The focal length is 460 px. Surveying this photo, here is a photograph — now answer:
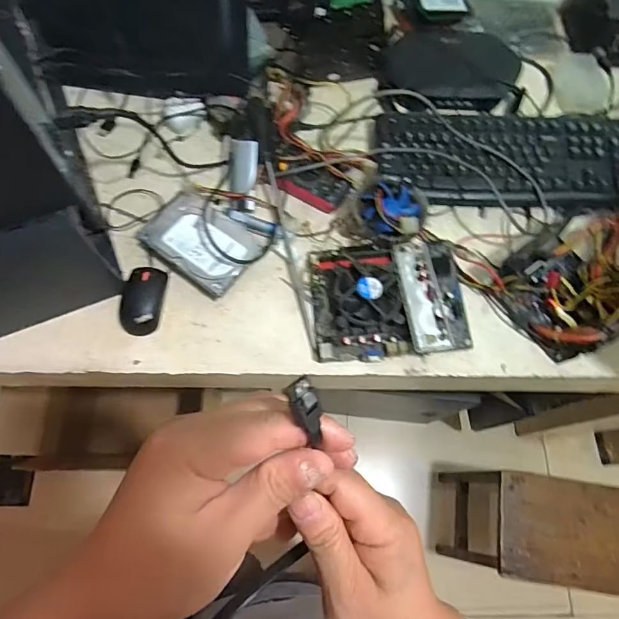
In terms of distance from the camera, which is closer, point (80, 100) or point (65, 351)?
point (65, 351)

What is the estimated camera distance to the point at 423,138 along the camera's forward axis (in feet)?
2.28

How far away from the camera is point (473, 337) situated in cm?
63.5

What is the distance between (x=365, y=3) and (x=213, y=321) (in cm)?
48.6

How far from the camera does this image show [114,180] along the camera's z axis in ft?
2.28

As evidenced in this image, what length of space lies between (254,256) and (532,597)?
1277 millimetres

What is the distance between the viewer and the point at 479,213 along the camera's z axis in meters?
0.70

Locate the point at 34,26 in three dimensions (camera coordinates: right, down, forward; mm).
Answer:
(-370, -381, 615)

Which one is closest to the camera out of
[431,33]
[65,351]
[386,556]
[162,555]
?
[162,555]

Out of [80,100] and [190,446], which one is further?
[80,100]

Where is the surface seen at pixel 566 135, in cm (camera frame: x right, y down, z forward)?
(38.7, -26.2, 68.7)

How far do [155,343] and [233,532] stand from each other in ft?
1.56

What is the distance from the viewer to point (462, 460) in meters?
1.33

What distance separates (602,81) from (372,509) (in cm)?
80.8

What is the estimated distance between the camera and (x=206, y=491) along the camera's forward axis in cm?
19.2

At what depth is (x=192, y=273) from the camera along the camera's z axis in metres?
0.61

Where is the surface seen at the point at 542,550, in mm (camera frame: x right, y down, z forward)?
(466, 482, 912)

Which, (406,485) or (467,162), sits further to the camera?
(406,485)

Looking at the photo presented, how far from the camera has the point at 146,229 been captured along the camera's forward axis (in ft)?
2.13

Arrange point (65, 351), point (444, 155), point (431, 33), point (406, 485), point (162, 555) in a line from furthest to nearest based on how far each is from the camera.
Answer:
point (406, 485) > point (431, 33) > point (444, 155) > point (65, 351) > point (162, 555)

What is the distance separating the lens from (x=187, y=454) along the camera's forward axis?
188 mm

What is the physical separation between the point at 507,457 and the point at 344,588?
1.30 metres

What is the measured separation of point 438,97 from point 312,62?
0.21 m
